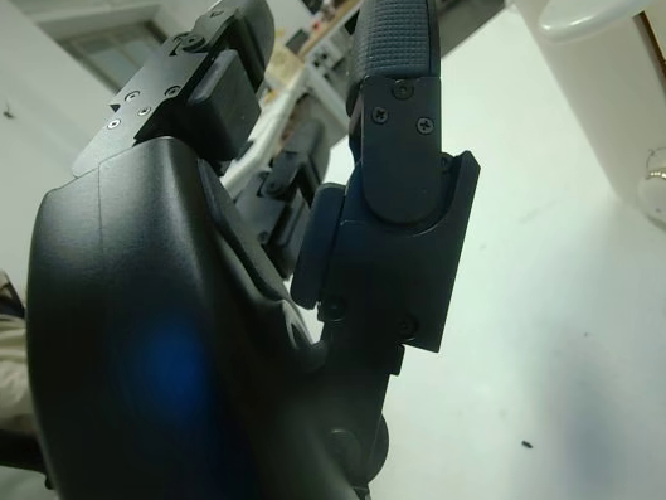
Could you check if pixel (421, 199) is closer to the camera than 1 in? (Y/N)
N
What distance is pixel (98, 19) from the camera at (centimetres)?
314.7 cm
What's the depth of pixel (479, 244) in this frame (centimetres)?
25.4 cm
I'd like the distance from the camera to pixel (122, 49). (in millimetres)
3426 mm
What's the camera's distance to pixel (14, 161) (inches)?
75.6 in
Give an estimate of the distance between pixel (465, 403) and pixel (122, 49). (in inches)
170.8 in
